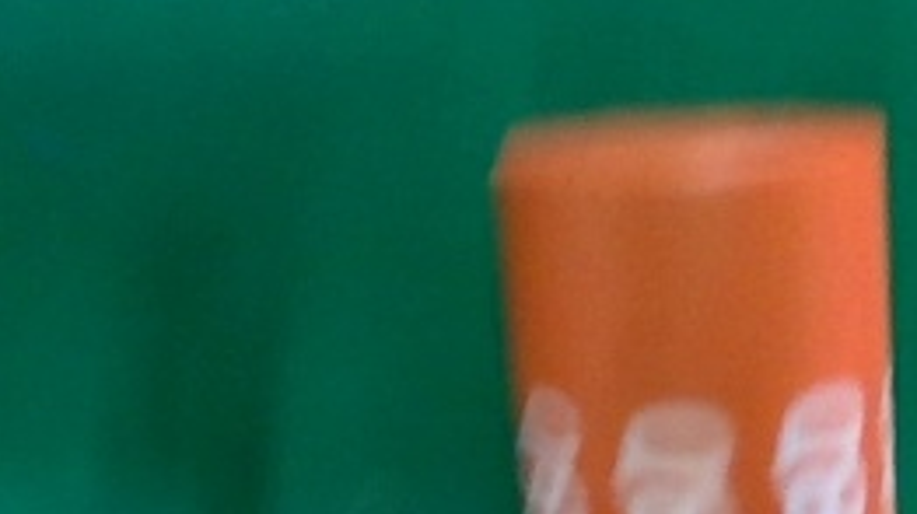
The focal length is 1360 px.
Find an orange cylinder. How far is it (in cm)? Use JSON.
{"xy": [694, 253], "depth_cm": 14.3}
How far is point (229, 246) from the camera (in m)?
0.167
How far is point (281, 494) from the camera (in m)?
0.175
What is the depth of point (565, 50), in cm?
17.2
